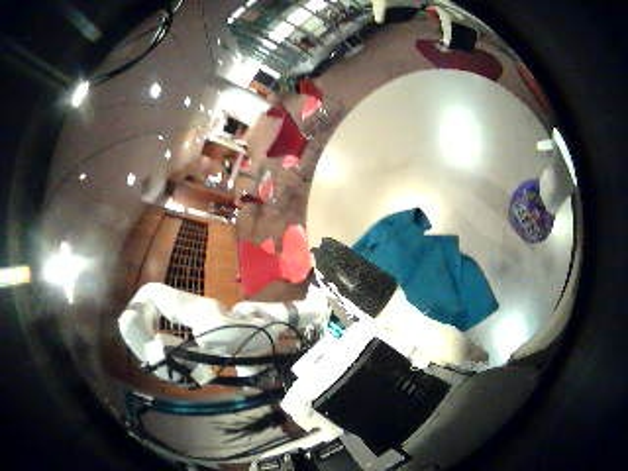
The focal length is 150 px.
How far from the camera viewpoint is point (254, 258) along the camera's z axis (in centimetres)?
120.1

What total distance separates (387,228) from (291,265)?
3.409 feet

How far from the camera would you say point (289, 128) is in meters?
1.309

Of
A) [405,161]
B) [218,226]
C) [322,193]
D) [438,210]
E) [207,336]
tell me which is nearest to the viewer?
[207,336]

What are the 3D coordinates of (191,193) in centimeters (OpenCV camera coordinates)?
(-390.7, -125.3, 389.2)

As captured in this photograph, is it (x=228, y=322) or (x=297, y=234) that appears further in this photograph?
(x=297, y=234)

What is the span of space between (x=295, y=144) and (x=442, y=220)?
157.0 cm

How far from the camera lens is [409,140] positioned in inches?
13.81

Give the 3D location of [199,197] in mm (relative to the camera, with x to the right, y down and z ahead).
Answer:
(-3643, -1123, 4010)

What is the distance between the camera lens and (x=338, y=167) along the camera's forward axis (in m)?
0.557

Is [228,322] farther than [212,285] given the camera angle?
No

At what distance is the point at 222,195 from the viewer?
4519mm

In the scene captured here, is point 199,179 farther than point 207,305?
Yes

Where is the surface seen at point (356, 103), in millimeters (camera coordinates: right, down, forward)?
(582, -1754, 1584)

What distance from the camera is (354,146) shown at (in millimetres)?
513

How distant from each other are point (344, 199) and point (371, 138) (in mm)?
244

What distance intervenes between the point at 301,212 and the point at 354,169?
1536mm

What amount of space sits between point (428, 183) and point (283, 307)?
0.550 m

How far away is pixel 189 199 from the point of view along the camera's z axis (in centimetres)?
376.5

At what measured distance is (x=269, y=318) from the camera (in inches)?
15.69

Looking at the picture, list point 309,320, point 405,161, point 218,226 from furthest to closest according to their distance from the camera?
point 218,226, point 309,320, point 405,161

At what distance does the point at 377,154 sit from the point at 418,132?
149 millimetres

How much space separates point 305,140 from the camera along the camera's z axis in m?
1.511
